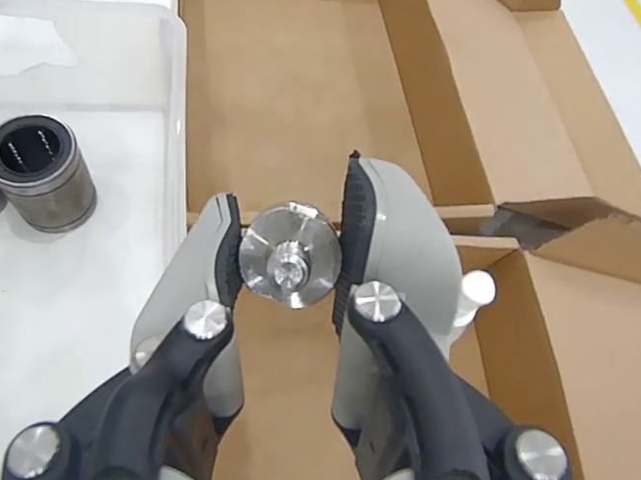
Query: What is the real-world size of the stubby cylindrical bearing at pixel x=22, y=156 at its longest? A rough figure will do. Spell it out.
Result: Three inches.
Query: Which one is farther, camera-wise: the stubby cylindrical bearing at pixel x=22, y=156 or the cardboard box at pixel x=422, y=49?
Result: The cardboard box.
